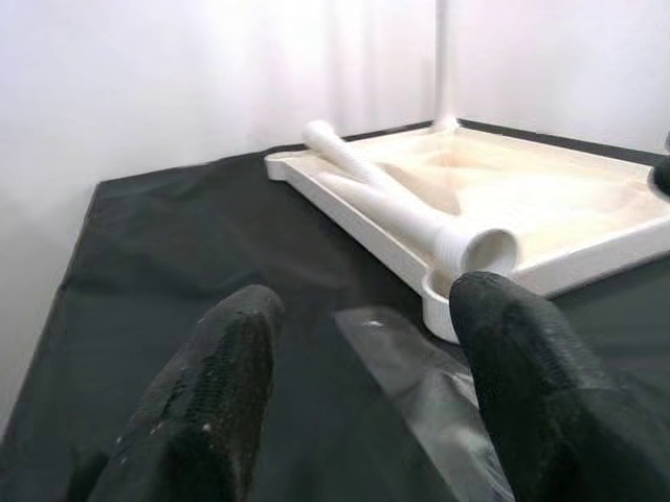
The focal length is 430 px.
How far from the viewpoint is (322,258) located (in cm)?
39.0

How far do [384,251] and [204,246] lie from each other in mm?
194

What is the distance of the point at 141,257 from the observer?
0.42 m

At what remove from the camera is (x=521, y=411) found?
0.221ft

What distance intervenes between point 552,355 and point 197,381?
0.06 meters

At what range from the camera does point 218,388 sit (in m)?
0.07

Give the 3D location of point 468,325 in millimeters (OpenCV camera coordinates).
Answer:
(27, 16, 88)

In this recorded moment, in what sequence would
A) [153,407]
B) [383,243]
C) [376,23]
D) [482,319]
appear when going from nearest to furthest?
1. [153,407]
2. [482,319]
3. [383,243]
4. [376,23]

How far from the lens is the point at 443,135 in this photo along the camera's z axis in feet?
2.17

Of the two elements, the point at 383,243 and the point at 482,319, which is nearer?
the point at 482,319

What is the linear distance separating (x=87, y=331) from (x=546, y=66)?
2.989ft

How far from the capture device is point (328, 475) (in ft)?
0.67

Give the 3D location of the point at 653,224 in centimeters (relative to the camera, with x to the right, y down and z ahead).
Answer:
(24.5, -2.0, 32.8)

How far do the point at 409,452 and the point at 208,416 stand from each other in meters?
0.18

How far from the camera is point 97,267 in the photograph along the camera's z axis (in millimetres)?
411

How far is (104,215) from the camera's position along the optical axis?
54.2 centimetres

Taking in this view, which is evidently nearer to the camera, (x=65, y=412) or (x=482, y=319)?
(x=482, y=319)
